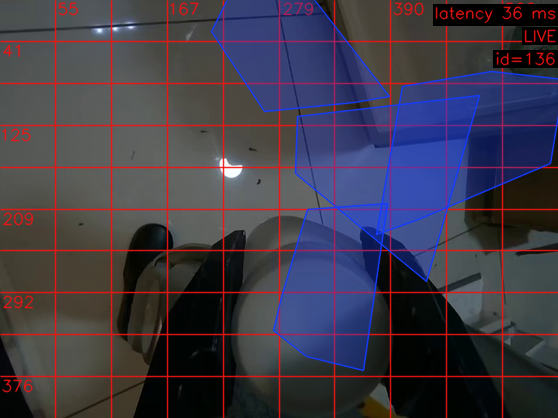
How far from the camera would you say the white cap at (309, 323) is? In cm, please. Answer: around 7.4 centimeters
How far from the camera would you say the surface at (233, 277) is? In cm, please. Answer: around 8.5 centimeters
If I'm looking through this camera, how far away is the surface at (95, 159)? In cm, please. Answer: around 56.4 centimeters
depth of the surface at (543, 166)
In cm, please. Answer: around 81.0 centimeters
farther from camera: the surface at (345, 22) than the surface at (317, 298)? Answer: yep
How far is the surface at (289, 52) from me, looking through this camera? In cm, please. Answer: around 70.0 centimeters
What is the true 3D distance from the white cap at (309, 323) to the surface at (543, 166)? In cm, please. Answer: around 95.8 centimeters
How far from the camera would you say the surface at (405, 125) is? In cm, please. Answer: around 66.2 centimeters
